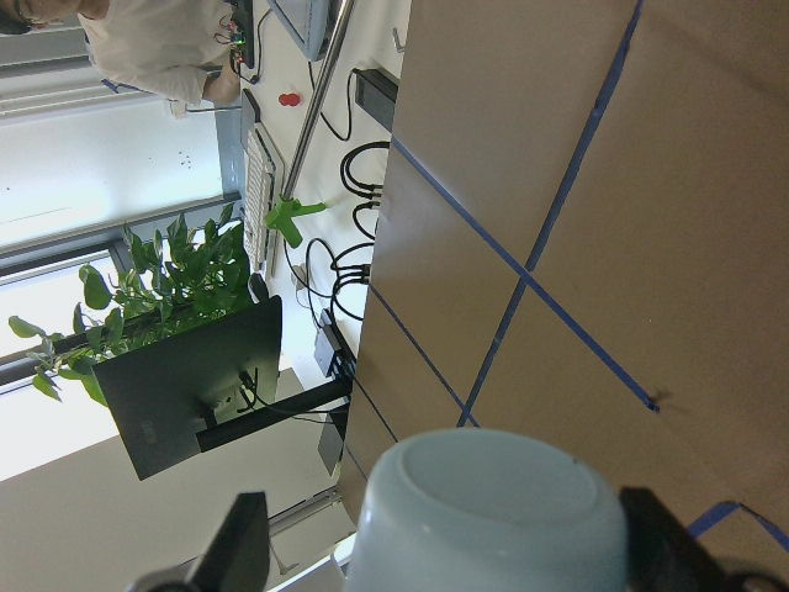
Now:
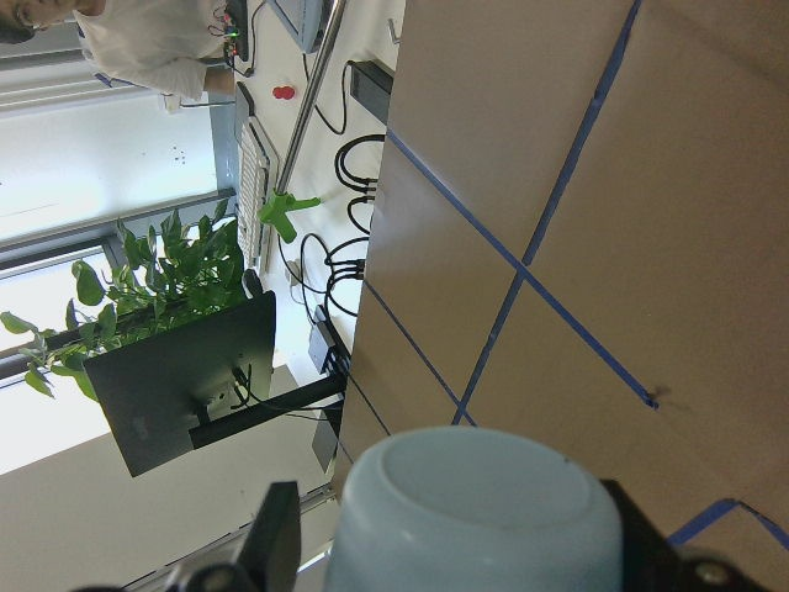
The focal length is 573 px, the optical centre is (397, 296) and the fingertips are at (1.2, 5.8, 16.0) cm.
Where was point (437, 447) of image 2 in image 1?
[452, 447]
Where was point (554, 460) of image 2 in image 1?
[563, 461]
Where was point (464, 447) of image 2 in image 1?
[477, 447]
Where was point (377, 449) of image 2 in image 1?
[398, 449]
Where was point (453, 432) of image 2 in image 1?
[466, 433]
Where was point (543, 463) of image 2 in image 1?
[552, 463]
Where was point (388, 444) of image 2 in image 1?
[408, 444]
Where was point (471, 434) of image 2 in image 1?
[483, 435]
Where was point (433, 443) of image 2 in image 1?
[449, 443]
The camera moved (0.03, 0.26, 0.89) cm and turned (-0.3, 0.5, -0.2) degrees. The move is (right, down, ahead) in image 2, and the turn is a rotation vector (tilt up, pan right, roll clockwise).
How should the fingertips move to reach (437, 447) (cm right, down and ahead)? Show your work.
Match in image 1: (452, 447)
Lens distortion: small
With the camera's turn undone = (452, 447) rotated by (0.3, -0.5, 0.2) degrees = (446, 444)
Disparity in x = 446 - 437 = 9 px, too small to triangulate
Estimated depth ~ 14.5 cm
Right of the camera = (x - centre x) * depth / focal length = (437 - 397) * 14.5 / 573 = 1.0 cm
Down from the camera = (y - centre y) * depth / focal length = (447 - 296) * 14.5 / 573 = 3.8 cm
Offset = (right, down, depth) - fingertips = (1.0, 3.8, 14.5) - (1.2, 5.8, 16.0) = (-0.2, -2.0, -1.5) cm
Between the fingers? no
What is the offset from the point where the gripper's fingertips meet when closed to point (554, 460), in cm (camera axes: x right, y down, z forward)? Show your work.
Match in image 1: (563, 461)
Lens distortion: small
With the camera's turn undone = (563, 461) rotated by (0.3, -0.5, 0.2) degrees = (557, 458)
Disparity in x = 557 - 554 = 3 px, too small to triangulate
Estimated depth ~ 14.2 cm
Right of the camera = (x - centre x) * depth / focal length = (554 - 397) * 14.2 / 573 = 3.9 cm
Down from the camera = (y - centre y) * depth / focal length = (460 - 296) * 14.2 / 573 = 4.1 cm
Offset = (right, down, depth) - fingertips = (3.9, 4.1, 14.2) - (1.2, 5.8, 16.0) = (2.7, -1.7, -1.8) cm
Between the fingers? no
